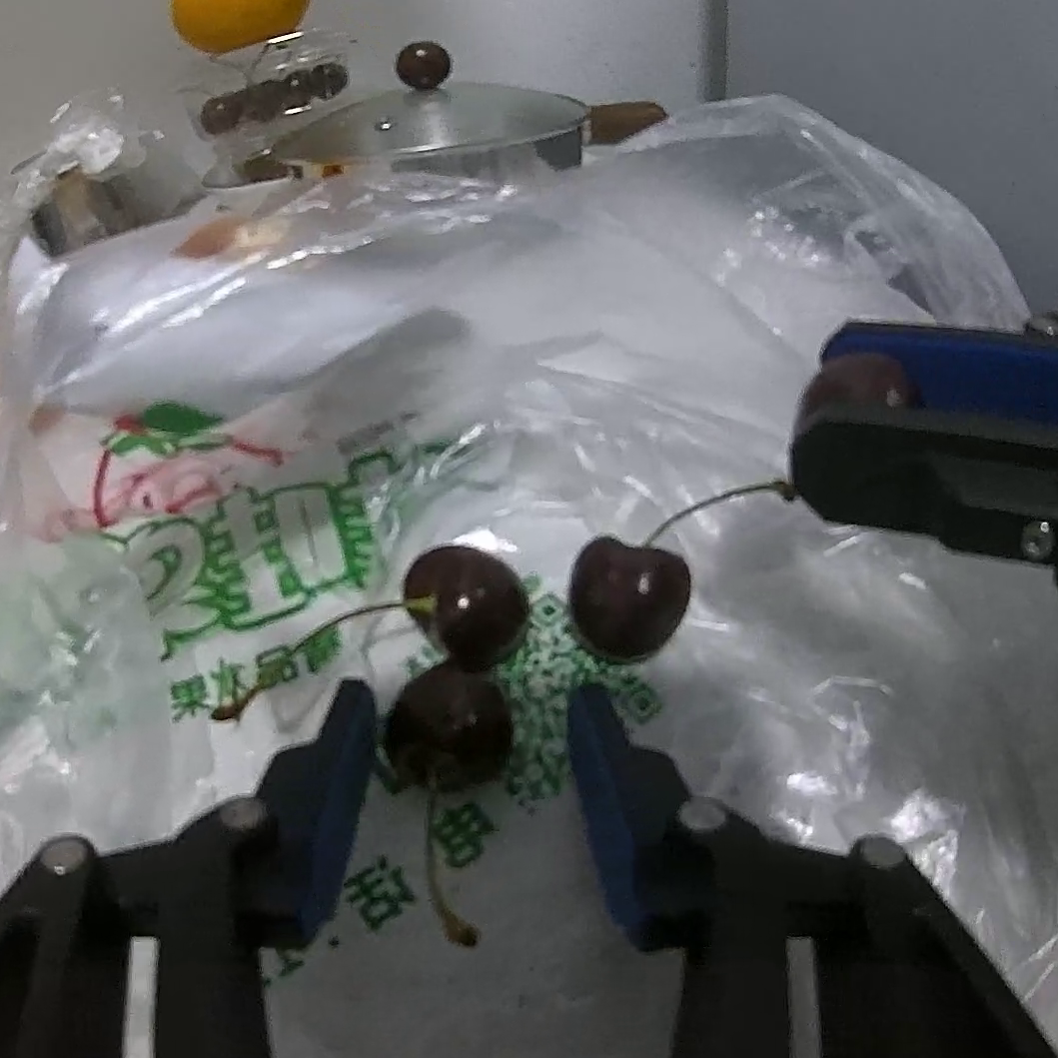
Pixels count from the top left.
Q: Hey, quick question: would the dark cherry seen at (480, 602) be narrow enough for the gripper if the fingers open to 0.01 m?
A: no
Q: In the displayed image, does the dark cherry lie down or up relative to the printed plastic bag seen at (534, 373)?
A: down
